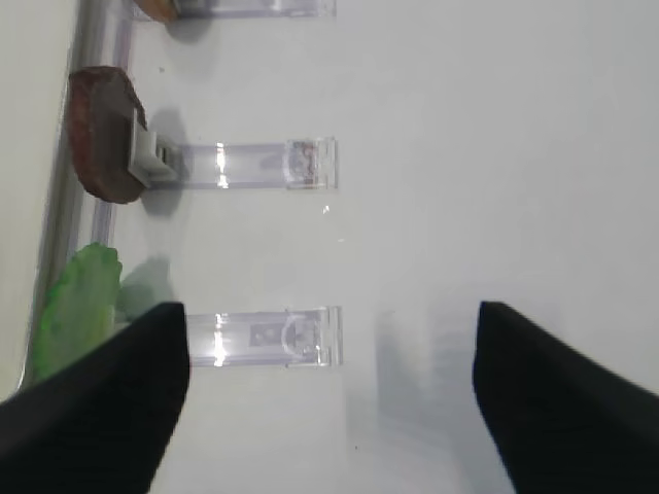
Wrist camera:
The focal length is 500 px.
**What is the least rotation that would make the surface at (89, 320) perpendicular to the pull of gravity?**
about 89 degrees

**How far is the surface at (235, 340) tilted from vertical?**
about 90 degrees

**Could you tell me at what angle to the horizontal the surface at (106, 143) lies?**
about 89 degrees

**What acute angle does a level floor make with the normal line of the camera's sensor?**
about 76 degrees

